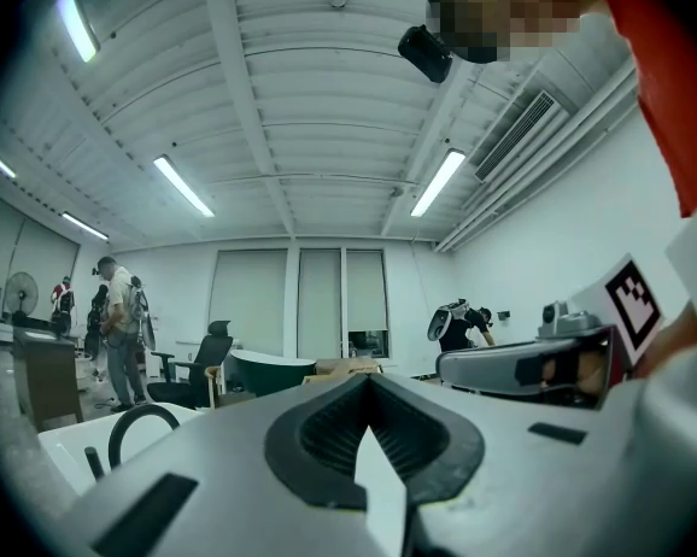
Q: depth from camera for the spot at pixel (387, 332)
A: 3.20 metres.
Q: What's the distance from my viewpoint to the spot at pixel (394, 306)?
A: 3.26 metres.
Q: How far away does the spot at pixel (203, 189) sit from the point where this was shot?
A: 2.20 metres.
